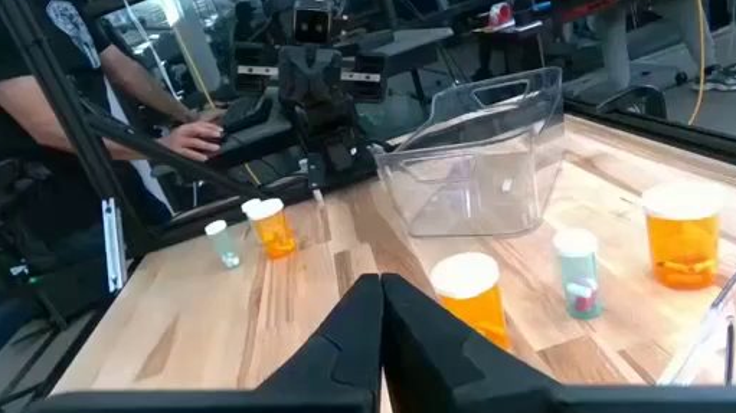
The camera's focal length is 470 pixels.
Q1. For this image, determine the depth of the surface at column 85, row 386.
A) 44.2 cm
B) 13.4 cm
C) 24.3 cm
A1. A) 44.2 cm

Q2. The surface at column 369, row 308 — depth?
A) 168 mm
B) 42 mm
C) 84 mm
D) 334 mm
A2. C) 84 mm

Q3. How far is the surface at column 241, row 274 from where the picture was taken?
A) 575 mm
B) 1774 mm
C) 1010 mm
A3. A) 575 mm

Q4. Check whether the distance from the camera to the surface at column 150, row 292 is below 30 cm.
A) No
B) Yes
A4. A) No

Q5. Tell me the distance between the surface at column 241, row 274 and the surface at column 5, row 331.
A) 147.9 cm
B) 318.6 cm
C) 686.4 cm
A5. A) 147.9 cm

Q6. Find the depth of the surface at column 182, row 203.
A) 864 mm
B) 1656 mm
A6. A) 864 mm

